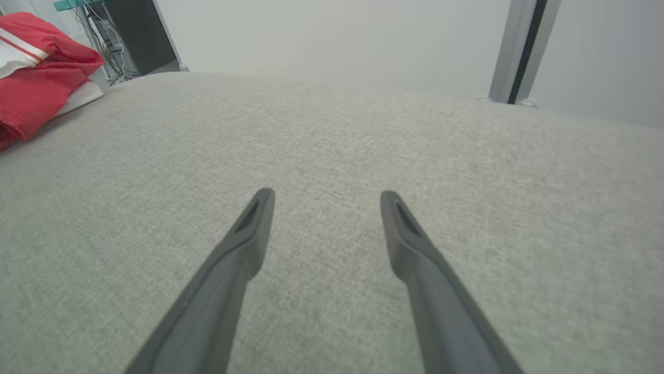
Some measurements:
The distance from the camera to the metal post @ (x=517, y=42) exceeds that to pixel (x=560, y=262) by 32 cm.
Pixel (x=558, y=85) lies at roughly 44 cm from the camera.
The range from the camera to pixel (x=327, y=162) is 18 cm.
